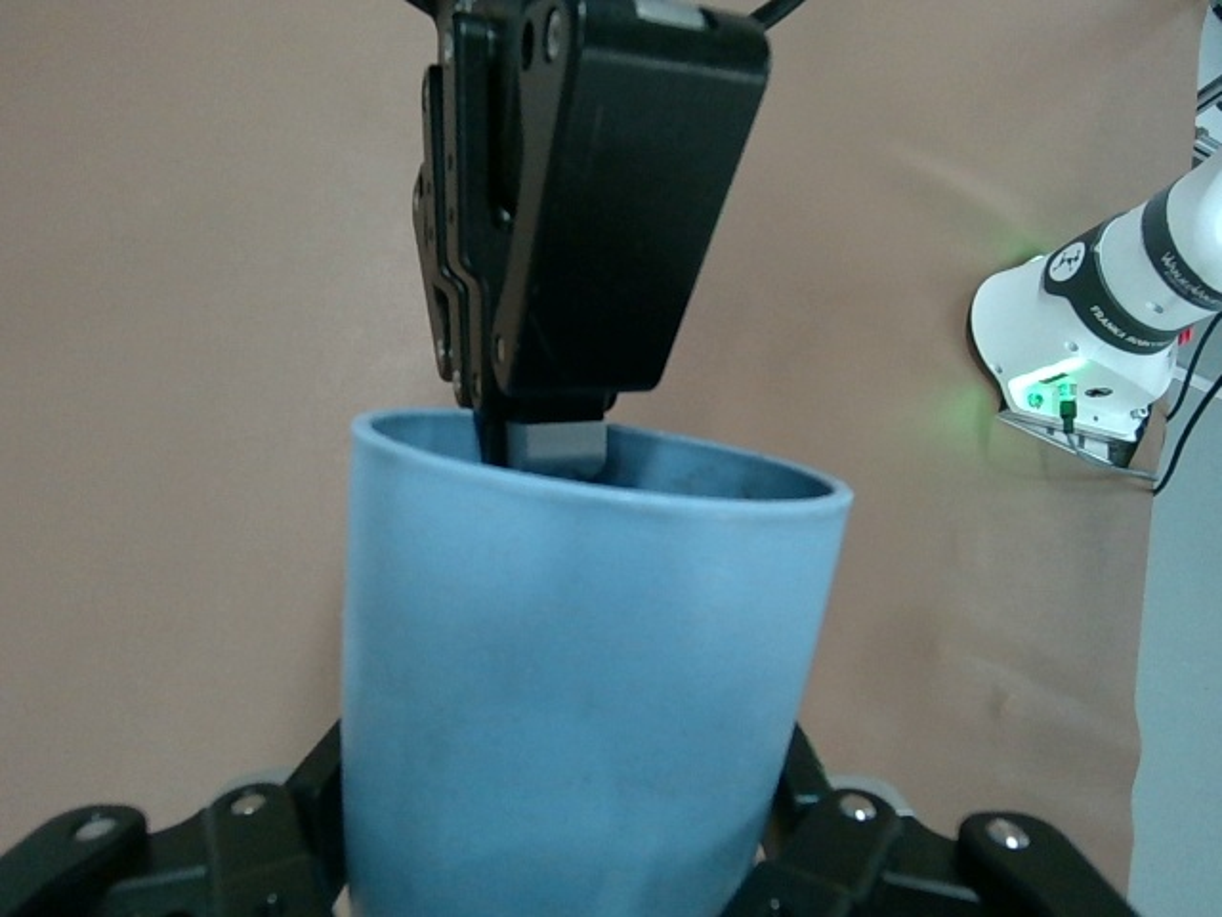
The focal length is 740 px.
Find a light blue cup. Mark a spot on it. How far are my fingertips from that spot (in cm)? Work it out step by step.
Where the fingertips would meet: pixel (570, 746), depth ≈ 16.4 cm
Light blue cup: pixel (579, 658), depth ≈ 9.2 cm
Forward = object depth − fingertip depth = 9.2 − 16.4 = -7.2 cm
Right of the fingertips ≈ 0.6 cm
Down from the fingertips ≈ -3.8 cm
Distance = √(forward² + right² + down²) = √((-7.2)² + 0.6² + (-3.8)²) = 8.2 cm
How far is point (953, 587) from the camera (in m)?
0.690
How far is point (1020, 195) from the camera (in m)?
0.830
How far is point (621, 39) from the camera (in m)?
0.097
